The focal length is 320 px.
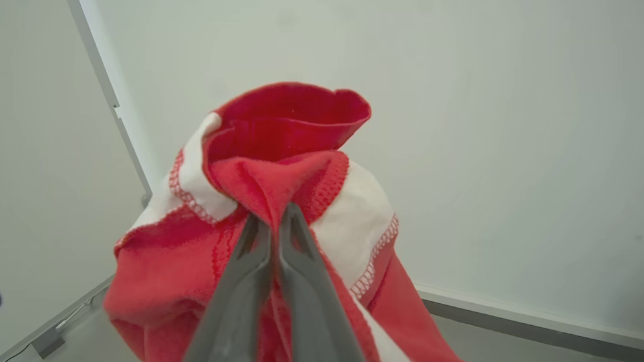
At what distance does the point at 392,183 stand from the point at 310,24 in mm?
312

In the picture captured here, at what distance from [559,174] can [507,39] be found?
0.201 metres

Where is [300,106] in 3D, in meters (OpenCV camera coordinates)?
(-0.010, -0.033, 0.141)

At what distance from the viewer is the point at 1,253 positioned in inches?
21.50

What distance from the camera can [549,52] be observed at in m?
0.418

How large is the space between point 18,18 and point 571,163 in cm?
99.8

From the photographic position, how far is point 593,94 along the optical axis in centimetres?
41.4

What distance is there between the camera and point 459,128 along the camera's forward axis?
50.4 centimetres

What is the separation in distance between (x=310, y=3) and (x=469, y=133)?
0.327 meters

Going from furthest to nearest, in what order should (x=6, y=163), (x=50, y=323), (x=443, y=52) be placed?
(x=50, y=323), (x=6, y=163), (x=443, y=52)

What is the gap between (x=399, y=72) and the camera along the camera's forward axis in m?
0.511

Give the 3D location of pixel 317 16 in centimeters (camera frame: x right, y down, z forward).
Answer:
(-0.8, -27.1, 53.2)

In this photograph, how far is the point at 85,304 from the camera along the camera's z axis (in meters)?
0.707

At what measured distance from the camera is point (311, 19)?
53.8 centimetres

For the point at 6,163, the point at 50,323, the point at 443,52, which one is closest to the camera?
the point at 443,52

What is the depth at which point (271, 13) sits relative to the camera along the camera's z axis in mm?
566

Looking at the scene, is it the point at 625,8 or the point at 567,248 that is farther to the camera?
the point at 567,248

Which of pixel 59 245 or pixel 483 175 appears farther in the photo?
pixel 59 245

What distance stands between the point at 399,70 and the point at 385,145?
124mm

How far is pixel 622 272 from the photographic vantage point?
475 mm

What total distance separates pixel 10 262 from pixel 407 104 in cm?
84.7

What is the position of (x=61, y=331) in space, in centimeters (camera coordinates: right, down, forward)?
(-64.1, 37.2, 66.2)

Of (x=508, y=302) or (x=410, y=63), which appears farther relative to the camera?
(x=508, y=302)
